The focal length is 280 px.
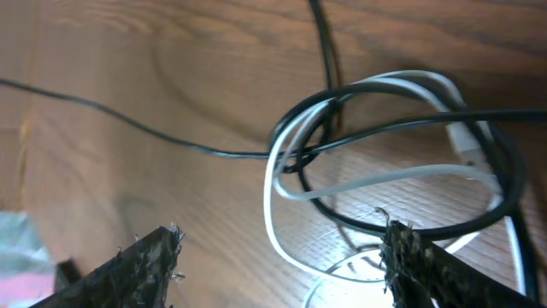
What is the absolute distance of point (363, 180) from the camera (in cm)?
16.2

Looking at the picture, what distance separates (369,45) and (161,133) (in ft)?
0.745

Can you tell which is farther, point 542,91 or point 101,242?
point 101,242

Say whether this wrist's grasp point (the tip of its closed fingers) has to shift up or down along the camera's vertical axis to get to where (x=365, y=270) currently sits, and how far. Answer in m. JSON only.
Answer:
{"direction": "down", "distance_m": 0.035}

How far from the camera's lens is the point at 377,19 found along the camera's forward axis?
160 millimetres

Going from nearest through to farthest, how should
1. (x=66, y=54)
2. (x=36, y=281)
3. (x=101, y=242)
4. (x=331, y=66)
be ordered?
(x=331, y=66) < (x=101, y=242) < (x=66, y=54) < (x=36, y=281)

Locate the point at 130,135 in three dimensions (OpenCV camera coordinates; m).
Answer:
(-0.174, -0.021, 0.342)

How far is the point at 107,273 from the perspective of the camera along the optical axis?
61 millimetres

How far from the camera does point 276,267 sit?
0.204m

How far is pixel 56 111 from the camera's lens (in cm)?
52.3

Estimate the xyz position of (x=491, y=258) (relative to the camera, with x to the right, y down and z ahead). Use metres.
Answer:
(0.103, 0.049, 0.128)

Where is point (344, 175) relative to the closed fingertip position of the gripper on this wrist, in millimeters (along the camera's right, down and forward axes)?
(46, -20, 77)

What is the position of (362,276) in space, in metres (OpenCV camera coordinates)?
(0.055, 0.074, 0.165)

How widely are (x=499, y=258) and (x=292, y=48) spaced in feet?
0.548

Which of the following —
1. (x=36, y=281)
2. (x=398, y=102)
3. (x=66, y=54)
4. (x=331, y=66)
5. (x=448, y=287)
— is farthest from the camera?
(x=36, y=281)

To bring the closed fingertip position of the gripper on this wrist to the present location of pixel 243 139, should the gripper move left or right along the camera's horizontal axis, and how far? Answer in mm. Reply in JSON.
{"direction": "left", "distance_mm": 22}

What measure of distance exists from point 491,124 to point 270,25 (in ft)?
0.509

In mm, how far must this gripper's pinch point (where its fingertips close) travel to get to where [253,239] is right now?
128

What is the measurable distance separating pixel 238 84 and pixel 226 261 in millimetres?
150

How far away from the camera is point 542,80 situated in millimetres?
118

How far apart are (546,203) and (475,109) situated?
0.048m

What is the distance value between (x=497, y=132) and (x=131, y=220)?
362mm

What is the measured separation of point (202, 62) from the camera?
256 mm

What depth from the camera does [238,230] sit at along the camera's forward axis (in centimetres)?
22.8

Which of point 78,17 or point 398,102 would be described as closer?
point 398,102

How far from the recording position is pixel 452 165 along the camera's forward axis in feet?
0.442

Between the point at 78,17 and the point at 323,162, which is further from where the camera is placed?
the point at 78,17
